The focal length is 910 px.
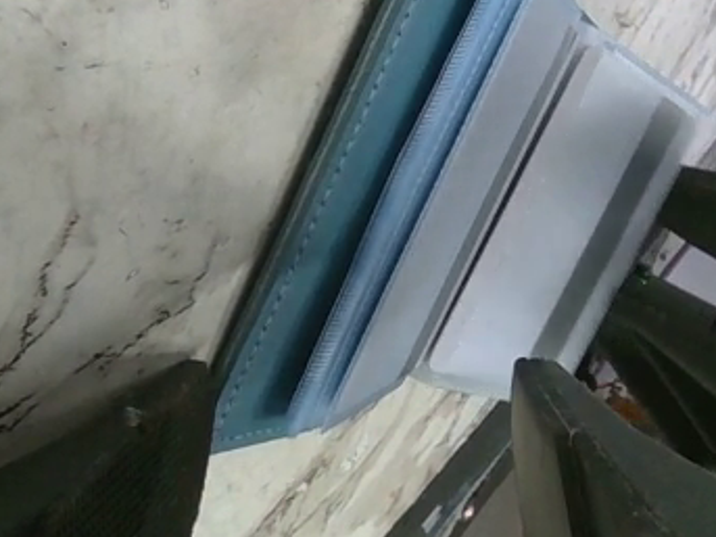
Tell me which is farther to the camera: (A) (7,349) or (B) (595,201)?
(B) (595,201)

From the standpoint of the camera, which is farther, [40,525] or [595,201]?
[595,201]

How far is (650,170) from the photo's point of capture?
0.246 meters

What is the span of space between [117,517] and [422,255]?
0.103 meters

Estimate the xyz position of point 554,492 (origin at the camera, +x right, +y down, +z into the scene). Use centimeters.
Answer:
(2.5, 2.8, 11.4)

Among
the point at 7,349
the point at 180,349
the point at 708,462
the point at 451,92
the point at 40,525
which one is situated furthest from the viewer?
the point at 708,462

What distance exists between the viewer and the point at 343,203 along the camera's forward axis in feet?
0.520

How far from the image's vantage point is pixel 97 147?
0.104m

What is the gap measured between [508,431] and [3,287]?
1.311 feet

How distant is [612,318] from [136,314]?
0.167 meters

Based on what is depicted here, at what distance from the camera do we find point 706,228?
0.887 ft

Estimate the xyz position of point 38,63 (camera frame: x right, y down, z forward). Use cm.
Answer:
(-3.2, -2.0, 9.1)

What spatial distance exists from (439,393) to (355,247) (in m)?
0.152

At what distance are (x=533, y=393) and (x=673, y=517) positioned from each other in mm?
49

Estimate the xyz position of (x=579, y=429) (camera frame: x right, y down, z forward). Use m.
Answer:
(0.027, 0.019, 0.107)

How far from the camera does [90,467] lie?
3.83 inches

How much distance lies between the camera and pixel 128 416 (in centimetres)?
11.4

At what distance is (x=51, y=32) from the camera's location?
9.1 centimetres

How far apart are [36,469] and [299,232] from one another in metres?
0.067

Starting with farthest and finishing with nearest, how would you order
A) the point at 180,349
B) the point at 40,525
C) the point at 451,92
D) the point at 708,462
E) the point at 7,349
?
the point at 708,462, the point at 451,92, the point at 180,349, the point at 7,349, the point at 40,525

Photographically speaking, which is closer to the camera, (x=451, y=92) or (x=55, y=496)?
(x=55, y=496)

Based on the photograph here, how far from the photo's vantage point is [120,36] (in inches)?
3.91

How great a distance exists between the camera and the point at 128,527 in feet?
0.344
